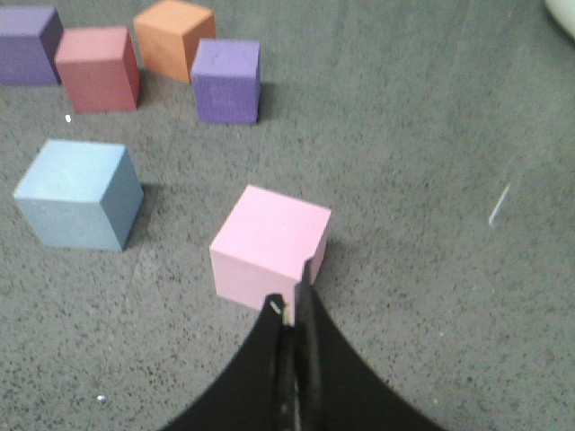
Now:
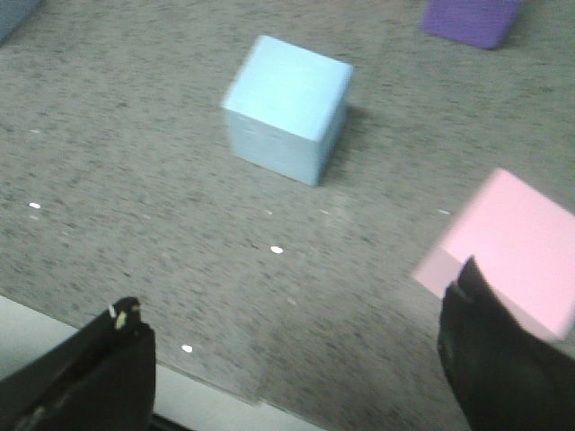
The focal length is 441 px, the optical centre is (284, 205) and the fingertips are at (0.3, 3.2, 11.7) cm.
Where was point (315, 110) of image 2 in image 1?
[97, 181]
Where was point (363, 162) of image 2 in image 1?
[164, 222]
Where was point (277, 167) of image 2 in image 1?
[82, 243]
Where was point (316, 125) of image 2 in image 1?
[99, 191]
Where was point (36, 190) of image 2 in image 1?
out of view
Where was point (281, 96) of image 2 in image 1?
[67, 178]
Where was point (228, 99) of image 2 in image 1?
[20, 190]
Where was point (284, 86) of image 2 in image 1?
[69, 171]
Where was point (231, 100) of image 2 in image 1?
[23, 190]
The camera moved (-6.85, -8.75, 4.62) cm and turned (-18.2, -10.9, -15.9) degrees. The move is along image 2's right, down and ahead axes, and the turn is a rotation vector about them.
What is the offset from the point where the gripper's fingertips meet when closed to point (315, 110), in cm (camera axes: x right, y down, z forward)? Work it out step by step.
In image 1: (97, 181)
Lens distortion: small
With the camera's turn undone = (97, 181) rotated by (18.2, 10.9, 15.9) degrees = (211, -2)
Parallax in y = -2 - 110 = -112 px
Pixels from centre = -2 - 205 = -207 px
Depth = (focal length · move down - pixels from centre · move ahead) / parallax = (441 · (-8.75) - (-207) · 4.62) / (-112) = (-3858.75 - (-956.34)) / (-112) = -2902.41 / (-112) = 25.9 cm
Right of the camera = (x - centre x) · depth / focal length = (315 - 284) · 25.9 / 441 = 1.8 cm
Down from the camera = (y - centre y) · depth / focal length = (110 - 205) · 25.9 / 441 = -5.6 cm
From the fingertips = (right, down, depth) - fingertips = (1.8, -5.6, 25.9) - (0.3, 3.2, 11.7) = (1.5, -8.8, 14.2) cm
Between the fingers? no
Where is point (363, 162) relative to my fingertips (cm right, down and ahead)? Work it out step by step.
In image 1: (164, 222)
Lens distortion: small
With the camera's turn undone = (164, 222) rotated by (18.2, 10.9, 15.9) degrees = (266, 59)
Parallax in y = 59 - 162 = -103 px
Pixels from centre = 59 - 205 = -146 px
Depth = (focal length · move down - pixels from centre · move ahead) / parallax = (441 · (-8.75) - (-146) · 4.62) / (-103) = (-3858.75 - (-674.52)) / (-103) = -3184.23 / (-103) = 30.9 cm
Right of the camera = (x - centre x) · depth / focal length = (363 - 284) · 30.9 / 441 = 5.5 cm
Down from the camera = (y - centre y) · depth / focal length = (162 - 205) · 30.9 / 441 = -3.0 cm
From the fingertips = (right, down, depth) - fingertips = (5.5, -3.0, 30.9) - (0.3, 3.2, 11.7) = (5.2, -6.2, 19.2) cm
Between the fingers? no
